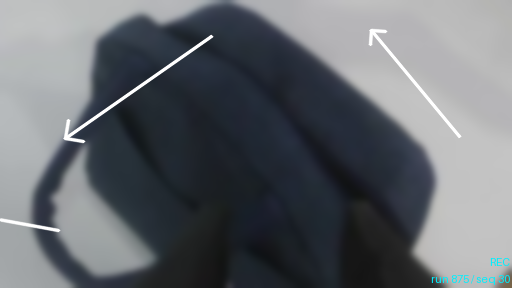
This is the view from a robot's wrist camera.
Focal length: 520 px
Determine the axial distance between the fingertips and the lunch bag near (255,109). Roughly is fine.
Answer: 7 inches
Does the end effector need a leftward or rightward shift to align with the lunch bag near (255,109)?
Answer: Left
